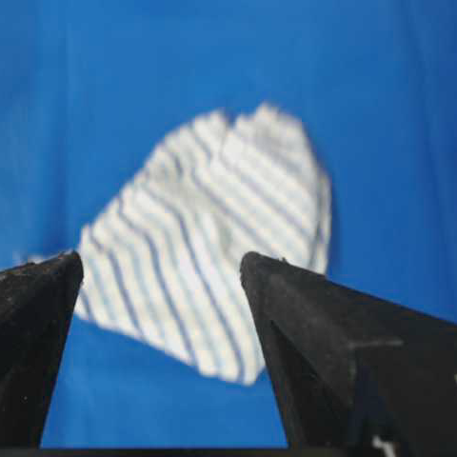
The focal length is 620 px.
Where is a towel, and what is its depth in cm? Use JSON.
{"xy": [213, 238], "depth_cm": 42.4}
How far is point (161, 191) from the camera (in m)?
0.440
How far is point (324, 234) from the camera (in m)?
0.437
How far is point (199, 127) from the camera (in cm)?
46.1
